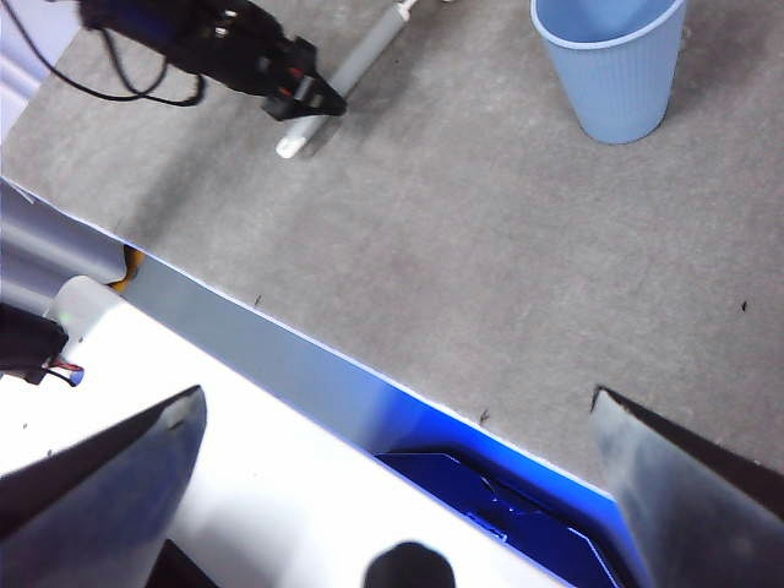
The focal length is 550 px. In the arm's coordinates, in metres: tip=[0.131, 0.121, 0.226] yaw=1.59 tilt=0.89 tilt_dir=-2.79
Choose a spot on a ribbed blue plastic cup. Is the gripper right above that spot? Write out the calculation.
Ribbed blue plastic cup: pixel (610, 48)
Spot straight below the gripper: (541, 496)
Gap right in the image ≈ 0.072 m
Gap up in the image ≈ 0.202 m
Image right, in the arm's axes = (cos(yaw), sin(yaw)) = (cos(1.59), sin(1.59)) = (-0.019, 1.000)
Image up, in the arm's axes = (-sin(yaw), cos(yaw)) = (-1.000, -0.019)
Move = gap right * image right + gap up * image up = 0.072 * (-0.019, 1.000) + 0.202 * (-1.000, -0.019) = (-0.203, 0.068) m
Target = tip + move = (0.131, 0.121) + (-0.203, 0.068) = (-0.072, 0.189) m
Length of the move = sqrt((-0.203)^2 + 0.068^2) = 0.214 m
Lined up (within 0.02 m)? 0.214 >= 0.02, so no
